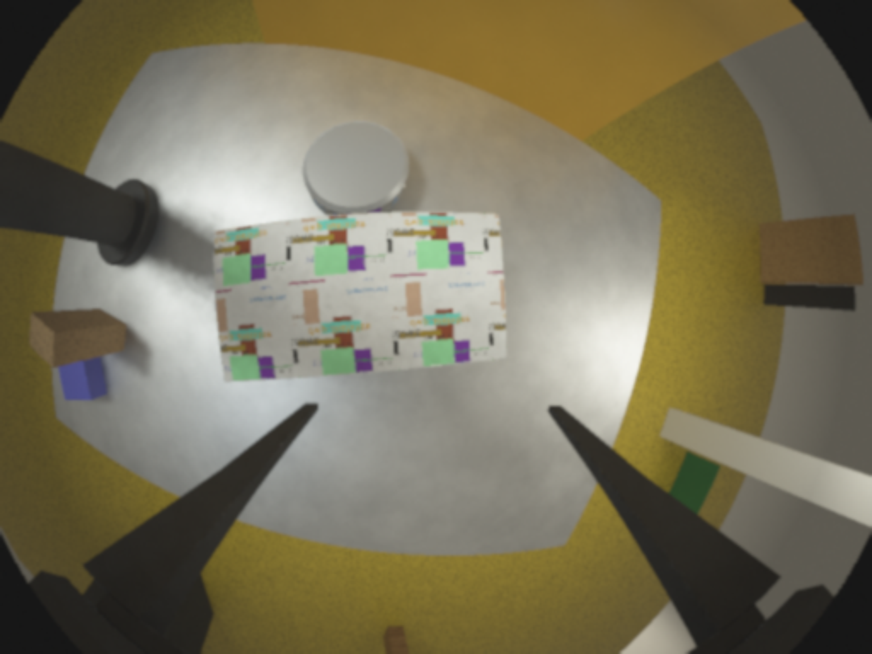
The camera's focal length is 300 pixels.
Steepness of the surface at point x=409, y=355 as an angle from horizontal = 0°
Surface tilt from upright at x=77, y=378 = 89°
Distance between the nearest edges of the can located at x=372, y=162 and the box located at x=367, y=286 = 2 cm
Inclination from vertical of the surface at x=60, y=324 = 0°
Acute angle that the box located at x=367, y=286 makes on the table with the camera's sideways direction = 3°
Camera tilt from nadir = 14°
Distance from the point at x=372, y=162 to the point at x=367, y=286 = 12 cm
